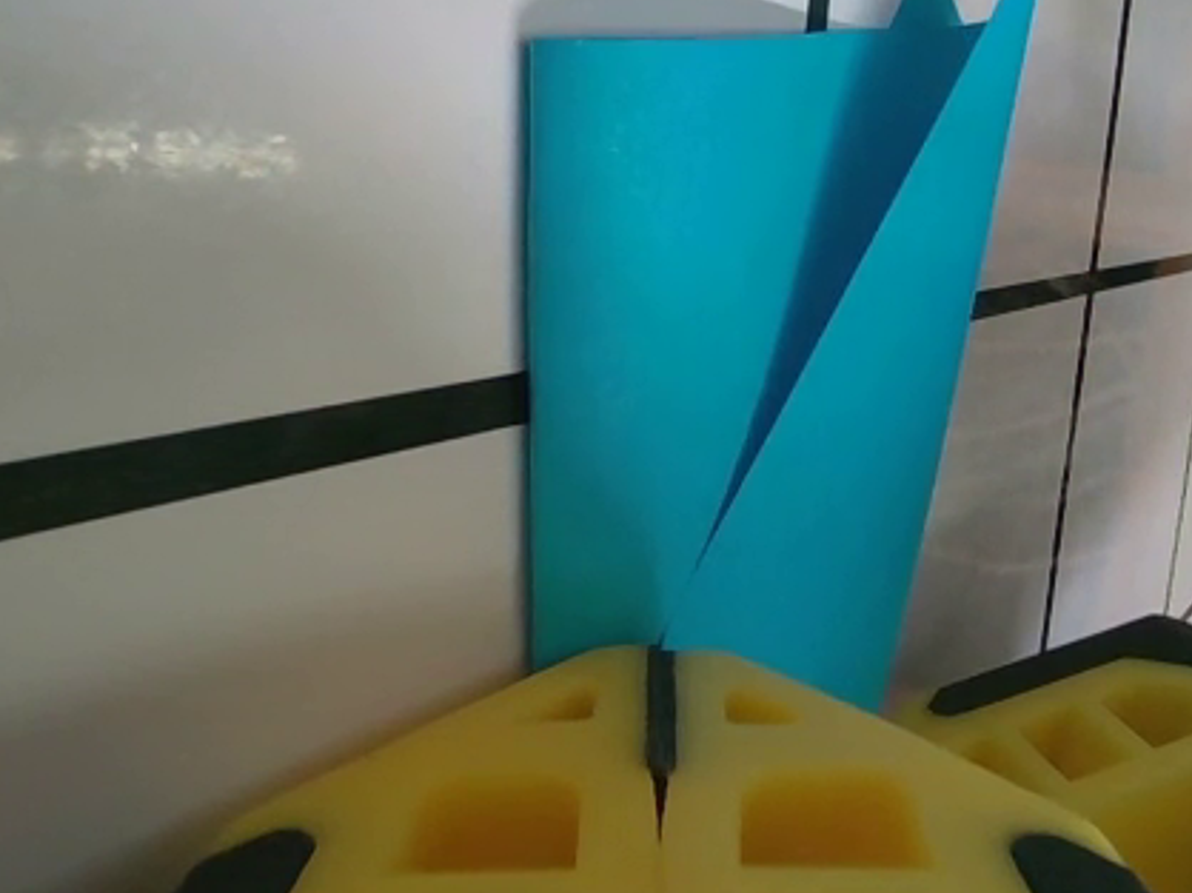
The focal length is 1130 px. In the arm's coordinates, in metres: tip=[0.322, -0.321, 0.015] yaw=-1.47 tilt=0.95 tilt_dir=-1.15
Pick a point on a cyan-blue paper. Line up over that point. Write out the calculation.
Cyan-blue paper: at (759, 212)
Going straight down, the gripper lands at: (600, 683)
Offset right in the picture ≈ 0.017 m
Offset up in the picture ≈ 0.039 m
Picture right, in the arm's axes = (cos(yaw), sin(yaw)) = (cos(-1.47), sin(-1.47)) = (0.101, -0.995)
Picture up, in the arm's axes = (-sin(yaw), cos(yaw)) = (0.995, 0.101)
Move = offset right × picture right + offset up × picture up = 0.017 × (0.101, -0.995) + 0.039 × (0.995, 0.101) = (0.041, -0.013) m
Goal = tip + move = (0.322, -0.321) + (0.041, -0.013) = (0.363, -0.334) m
Length of the move = √(0.041² + (-0.013)²) = 0.043 m
Lined up before the move (within 0.02 m)? 0.043 ≥ 0.02, so no
